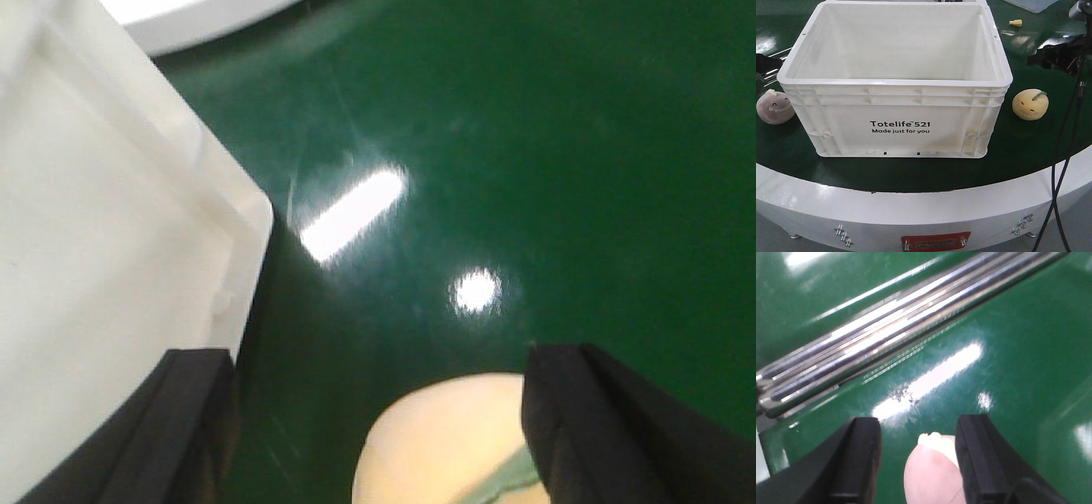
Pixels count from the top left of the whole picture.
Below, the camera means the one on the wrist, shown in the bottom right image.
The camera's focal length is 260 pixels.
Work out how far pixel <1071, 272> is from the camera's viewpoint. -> Around 346 millimetres.
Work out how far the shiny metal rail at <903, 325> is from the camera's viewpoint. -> Around 348 millimetres.
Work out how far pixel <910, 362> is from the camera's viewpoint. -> Around 313 millimetres.
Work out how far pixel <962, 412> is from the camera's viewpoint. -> Around 271 millimetres.
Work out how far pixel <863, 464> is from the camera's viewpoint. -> Around 83 millimetres.
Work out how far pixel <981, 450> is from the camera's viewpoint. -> Around 85 millimetres.
